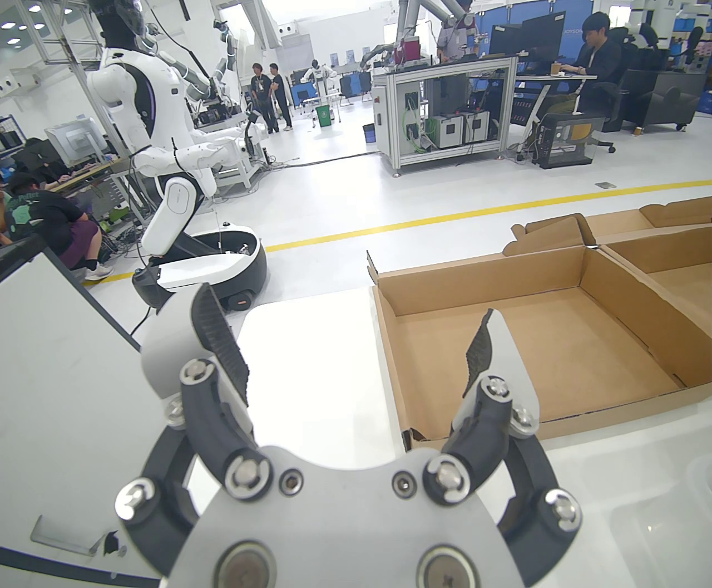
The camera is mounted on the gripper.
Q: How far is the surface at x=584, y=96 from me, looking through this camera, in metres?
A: Looks like 2.41 m.
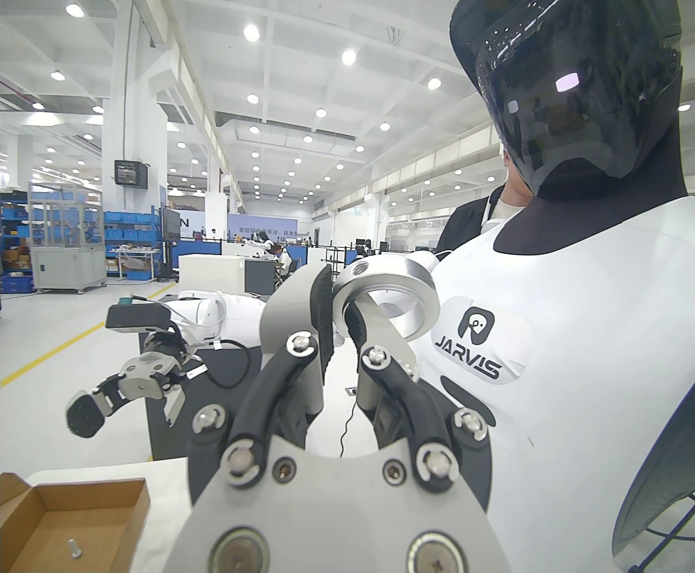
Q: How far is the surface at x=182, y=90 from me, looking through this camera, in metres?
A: Looks like 4.70 m.
